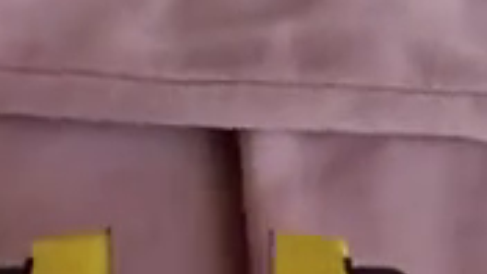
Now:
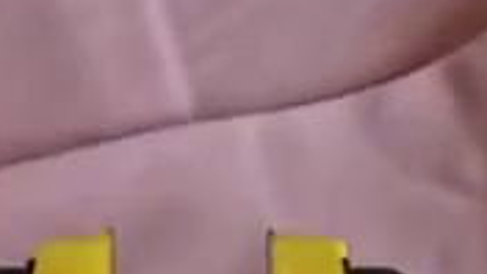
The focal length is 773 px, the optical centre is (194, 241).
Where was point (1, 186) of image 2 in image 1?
out of view
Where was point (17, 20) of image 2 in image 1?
out of view
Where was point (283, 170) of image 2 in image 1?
out of view
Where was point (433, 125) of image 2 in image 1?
out of view
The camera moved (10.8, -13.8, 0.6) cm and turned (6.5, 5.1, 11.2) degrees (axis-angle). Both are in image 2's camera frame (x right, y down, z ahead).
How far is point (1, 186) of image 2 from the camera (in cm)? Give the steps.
Match in image 1: out of view, so can't triangulate
Depth ≈ 31.2 cm
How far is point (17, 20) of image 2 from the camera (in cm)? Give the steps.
Match in image 1: out of view, so can't triangulate
Depth ≈ 36.2 cm
